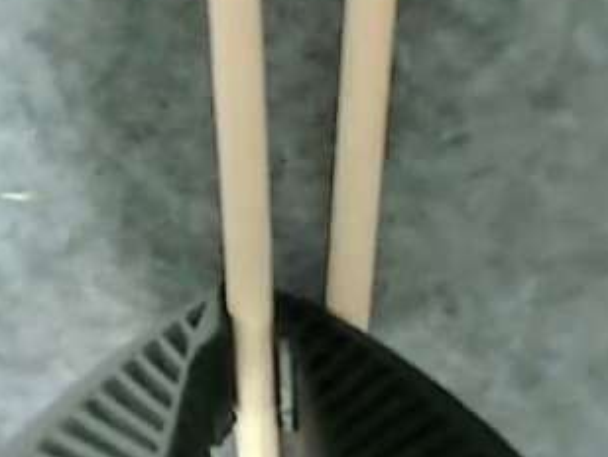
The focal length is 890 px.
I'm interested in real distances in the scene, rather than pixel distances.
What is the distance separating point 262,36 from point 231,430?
0.179 feet

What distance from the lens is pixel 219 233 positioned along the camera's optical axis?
11.5 cm

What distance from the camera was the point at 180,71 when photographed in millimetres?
107

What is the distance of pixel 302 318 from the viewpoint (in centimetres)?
11.4

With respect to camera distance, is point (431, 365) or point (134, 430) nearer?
point (134, 430)

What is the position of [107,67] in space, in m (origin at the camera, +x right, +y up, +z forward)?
(-0.024, 0.019, 0.107)

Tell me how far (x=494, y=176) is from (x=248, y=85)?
1.30 inches

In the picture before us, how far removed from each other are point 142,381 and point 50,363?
1.00 inches

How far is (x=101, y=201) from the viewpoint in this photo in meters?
0.114

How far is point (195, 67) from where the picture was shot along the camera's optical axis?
0.107 meters

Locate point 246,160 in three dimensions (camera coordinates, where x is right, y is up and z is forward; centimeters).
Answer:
(-0.7, 0.8, 10.8)

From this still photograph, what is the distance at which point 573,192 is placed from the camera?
11.2cm

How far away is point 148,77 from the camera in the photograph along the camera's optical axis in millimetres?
107

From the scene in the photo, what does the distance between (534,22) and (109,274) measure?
0.063 meters

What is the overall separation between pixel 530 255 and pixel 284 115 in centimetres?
3.7

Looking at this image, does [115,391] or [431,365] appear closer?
[115,391]

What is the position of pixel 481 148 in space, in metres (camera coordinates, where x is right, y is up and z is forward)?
(0.022, 0.010, 0.110)

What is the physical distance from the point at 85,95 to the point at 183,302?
1.18 inches

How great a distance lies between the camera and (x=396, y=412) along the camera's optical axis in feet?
0.325

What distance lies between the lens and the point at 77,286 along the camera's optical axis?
4.67 inches
